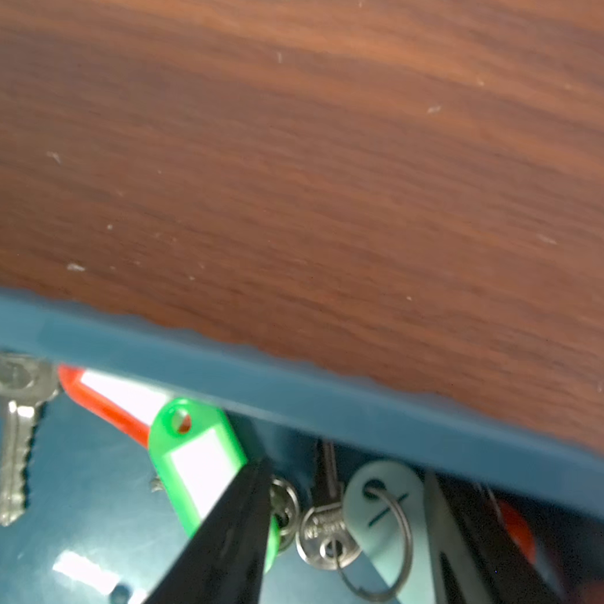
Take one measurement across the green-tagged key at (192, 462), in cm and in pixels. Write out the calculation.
True size ≈ 2.3 cm
Edges: (159, 478), (238, 442)
Size in pixels = √((238 - 159)² + (478 - 442)²) = 87 px
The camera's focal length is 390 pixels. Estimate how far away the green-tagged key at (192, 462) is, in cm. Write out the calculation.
Distance = focal length · true size / size in pixels = 390 · 2.3 / 87 = 10.3 cm
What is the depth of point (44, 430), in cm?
11.6
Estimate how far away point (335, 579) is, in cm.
10.8
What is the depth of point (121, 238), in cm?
12.2
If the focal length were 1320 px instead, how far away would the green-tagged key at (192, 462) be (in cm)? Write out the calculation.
Distance = focal length · true size / size in pixels = 1320 · 2.3 / 87 = 34.9 cm
